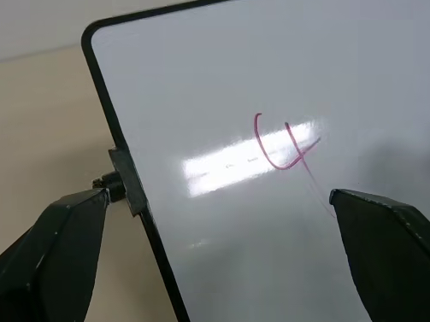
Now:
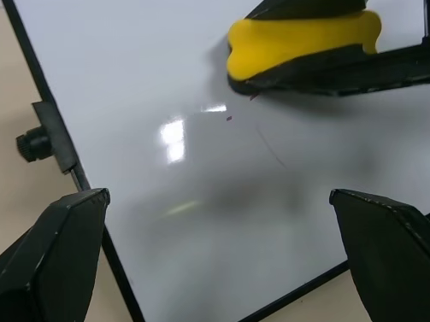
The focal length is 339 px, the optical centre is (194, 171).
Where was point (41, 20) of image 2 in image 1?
[119, 78]
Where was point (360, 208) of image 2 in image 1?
on the gripper
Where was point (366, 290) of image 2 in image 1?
on the gripper
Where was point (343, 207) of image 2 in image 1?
on the gripper
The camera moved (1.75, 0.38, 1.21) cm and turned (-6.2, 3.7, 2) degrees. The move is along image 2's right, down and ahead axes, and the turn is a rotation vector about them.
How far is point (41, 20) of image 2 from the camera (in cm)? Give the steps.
Same point in image 1: (119, 78)
Lens distortion: small
Corrected for the turn = (119, 78) rotated by (6.2, -3.7, -2) degrees = (88, 38)
Shift in x = 88 - 41 = 47 px
Pixels from centre = 88 - 194 = -106 px
Depth = (focal length · move right - pixels from centre · move ahead) / shift = (339 · 1.75 - (-106) · 1.21) / 47 = (593.25 - (-128.26)) / 47 = 721.51 / 47 = 15.4 cm
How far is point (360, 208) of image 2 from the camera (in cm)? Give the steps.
Same point in image 1: it moves with the camera, so can't triangulate
Depth ≈ 9.2 cm
